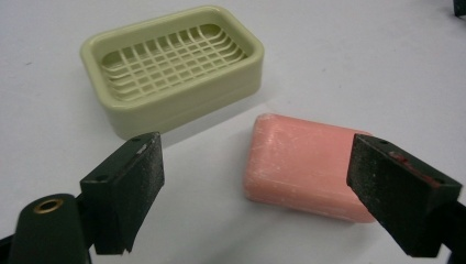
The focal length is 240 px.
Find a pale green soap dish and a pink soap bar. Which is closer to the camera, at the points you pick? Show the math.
Pale green soap dish: at (174, 65), depth ≈ 18.6 cm
Pink soap bar: at (300, 152), depth ≈ 13.4 cm
Comparison: 13.4 < 18.6
Answer: pink soap bar
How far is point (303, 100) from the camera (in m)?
0.195
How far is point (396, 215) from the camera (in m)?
0.070
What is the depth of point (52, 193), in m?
0.143
